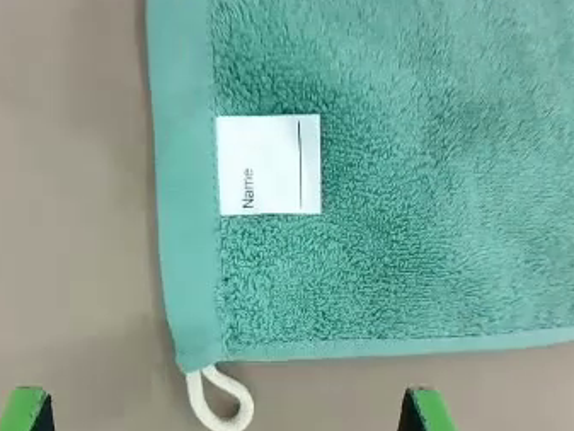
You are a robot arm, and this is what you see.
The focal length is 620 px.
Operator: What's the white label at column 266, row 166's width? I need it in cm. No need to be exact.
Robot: I'd estimate 3 cm.
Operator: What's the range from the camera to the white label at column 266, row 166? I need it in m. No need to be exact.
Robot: The camera is 0.19 m from the white label at column 266, row 166.
